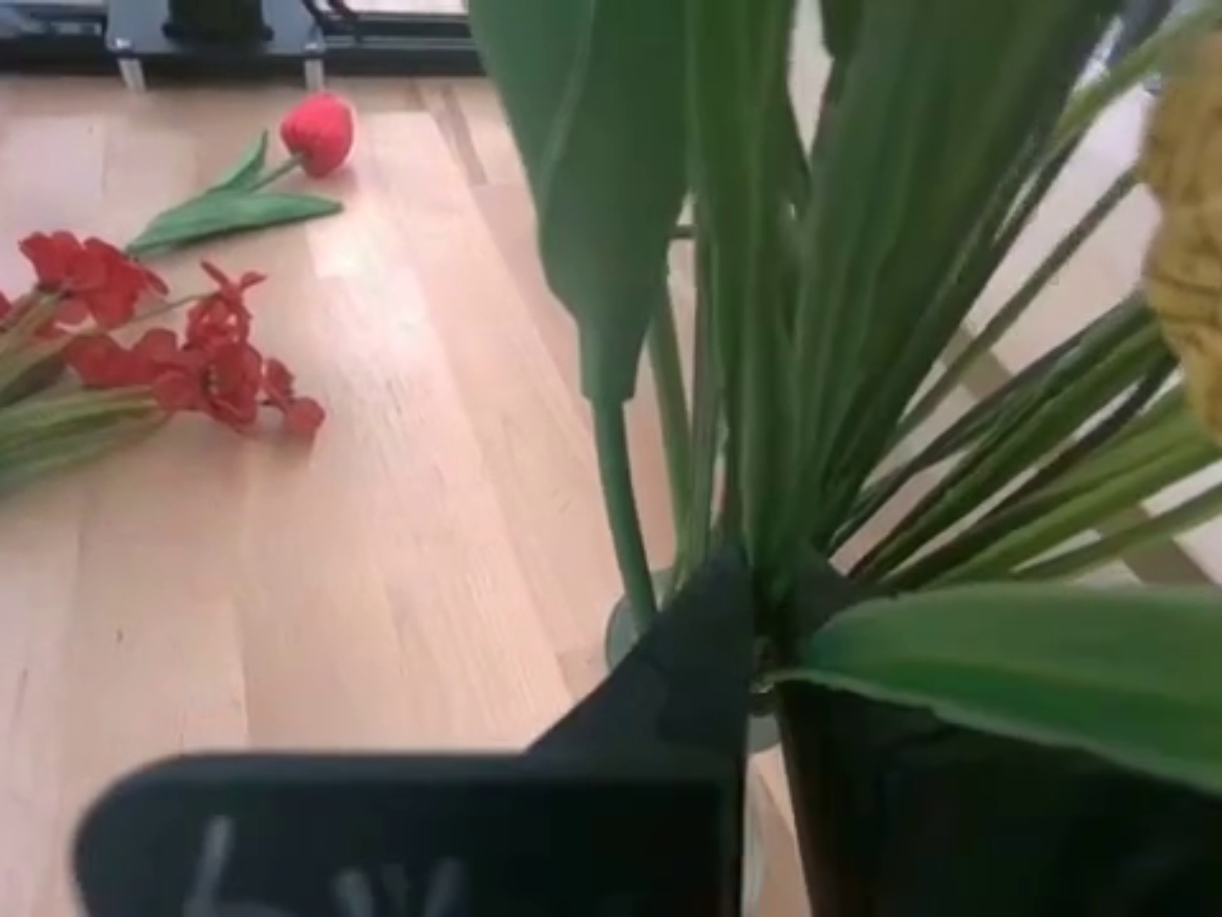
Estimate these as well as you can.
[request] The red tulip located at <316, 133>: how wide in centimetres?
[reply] 4.2cm
